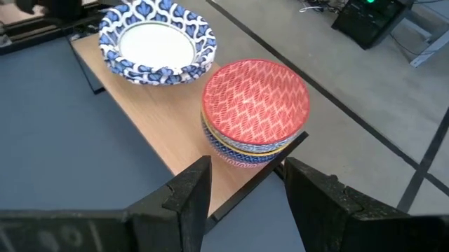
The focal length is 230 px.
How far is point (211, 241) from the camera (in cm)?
43.0
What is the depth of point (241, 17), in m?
2.06
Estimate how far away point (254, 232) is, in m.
0.45
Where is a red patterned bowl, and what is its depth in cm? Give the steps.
Location: (256, 105)
Edge pixels: (203, 106), (309, 106)
Size in the image = 309 − 203 = 106 px
True size ≈ 11.9 cm
Distance = focal length × true size ÷ size in the image = 230 × 11.9 ÷ 106 = 25.8 cm
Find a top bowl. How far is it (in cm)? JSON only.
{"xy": [144, 23], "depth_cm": 42.0}
